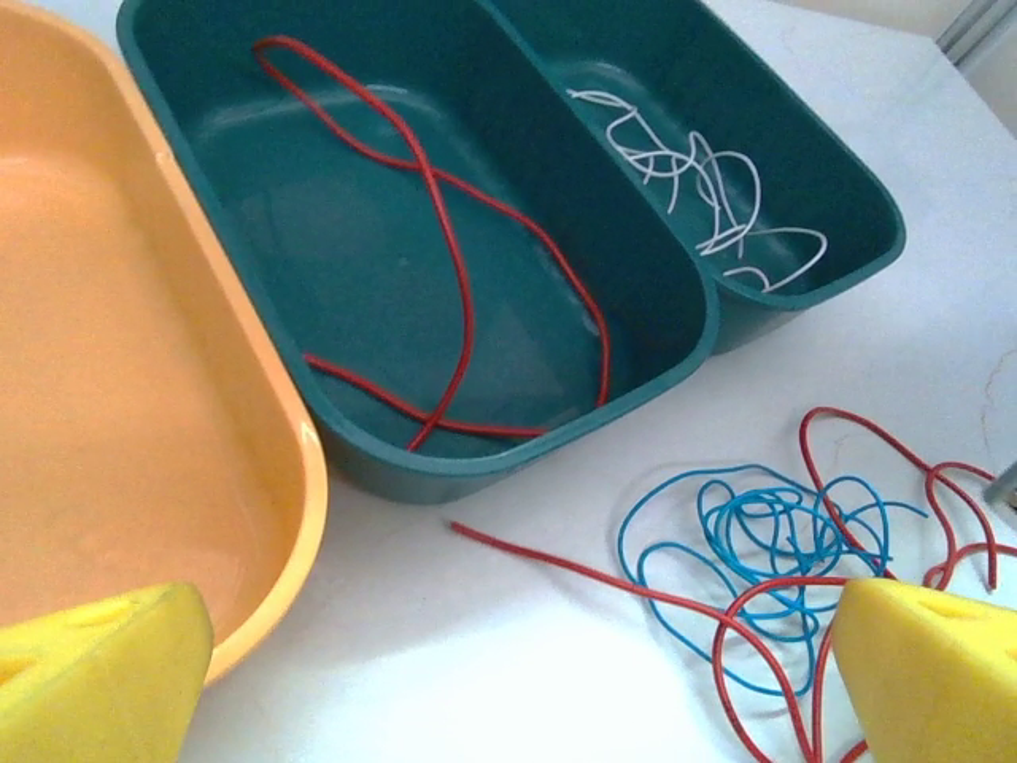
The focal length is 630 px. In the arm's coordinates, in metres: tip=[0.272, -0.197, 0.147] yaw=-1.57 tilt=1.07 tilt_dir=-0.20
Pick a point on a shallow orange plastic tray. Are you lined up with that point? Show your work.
Shallow orange plastic tray: pixel (161, 452)
Going straight down, the gripper lands at: (383, 709)
Error right in the image: about -0.084 m
Error up in the image: about 0.075 m
Image right, in the arm's axes = (cos(yaw), sin(yaw)) = (cos(-1.57), sin(-1.57)) = (0.001, -1.000)
Image up, in the arm's axes = (-sin(yaw), cos(yaw)) = (1.000, 0.001)
Move = error right * image right + error up * image up = -0.084 * (0.001, -1.000) + 0.075 * (1.000, 0.001) = (0.075, 0.084) m
New position = tip + move = (0.272, -0.197) + (0.075, 0.084) = (0.347, -0.113) m
Length of the move = sqrt(0.075^2 + 0.084^2) = 0.113 m
Lined up (within 0.02 m)? 0.113 >= 0.02, so no
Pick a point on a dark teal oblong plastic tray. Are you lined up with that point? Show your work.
Dark teal oblong plastic tray: pixel (329, 237)
Going straight down, the gripper lands at: (383, 709)
Error right in the image: about -0.045 m
Error up in the image: about 0.187 m
Image right, in the arm's axes = (cos(yaw), sin(yaw)) = (cos(-1.57), sin(-1.57)) = (0.001, -1.000)
Image up, in the arm's axes = (-sin(yaw), cos(yaw)) = (1.000, 0.001)
Move = error right * image right + error up * image up = -0.045 * (0.001, -1.000) + 0.187 * (1.000, 0.001) = (0.187, 0.045) m
New position = tip + move = (0.272, -0.197) + (0.187, 0.045) = (0.459, -0.152) m
Length of the move = sqrt(0.187^2 + 0.045^2) = 0.192 m
Lined up (within 0.02 m)? 0.192 >= 0.02, so no
